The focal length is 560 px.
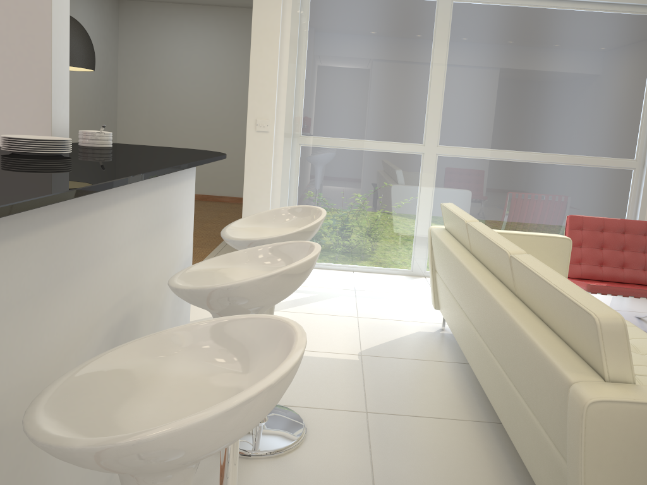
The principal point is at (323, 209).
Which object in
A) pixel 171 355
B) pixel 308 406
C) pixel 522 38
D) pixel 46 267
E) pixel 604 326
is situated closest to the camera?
pixel 171 355

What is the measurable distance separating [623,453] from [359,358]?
2055mm

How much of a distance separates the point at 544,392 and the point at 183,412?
1265 millimetres

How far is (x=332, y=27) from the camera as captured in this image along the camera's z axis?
5.14m

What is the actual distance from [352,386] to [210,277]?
159 cm

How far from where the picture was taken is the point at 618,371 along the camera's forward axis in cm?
151

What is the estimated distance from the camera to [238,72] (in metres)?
9.19

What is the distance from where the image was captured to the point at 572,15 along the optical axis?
5.07 meters

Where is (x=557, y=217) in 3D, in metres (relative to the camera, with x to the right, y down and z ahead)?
(2.23, 0.08, 5.33)

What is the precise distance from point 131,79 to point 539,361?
8.84m

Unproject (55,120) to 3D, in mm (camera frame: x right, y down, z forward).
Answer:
(-1170, -390, 2445)

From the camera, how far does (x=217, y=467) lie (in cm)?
223

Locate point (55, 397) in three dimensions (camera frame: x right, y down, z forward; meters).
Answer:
(-0.44, 0.31, 0.91)

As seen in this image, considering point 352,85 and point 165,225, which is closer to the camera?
point 165,225

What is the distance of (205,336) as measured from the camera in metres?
1.13

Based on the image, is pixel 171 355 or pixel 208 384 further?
pixel 171 355

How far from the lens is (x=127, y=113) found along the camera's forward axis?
9334 mm

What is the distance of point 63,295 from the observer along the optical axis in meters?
1.30

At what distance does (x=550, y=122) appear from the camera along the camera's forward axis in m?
5.21

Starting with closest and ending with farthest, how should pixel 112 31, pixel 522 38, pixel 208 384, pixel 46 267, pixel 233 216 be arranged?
pixel 208 384, pixel 46 267, pixel 522 38, pixel 233 216, pixel 112 31

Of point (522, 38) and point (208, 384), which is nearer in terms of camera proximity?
point (208, 384)

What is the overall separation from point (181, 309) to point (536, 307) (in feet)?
4.66

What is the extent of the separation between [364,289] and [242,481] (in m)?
2.81
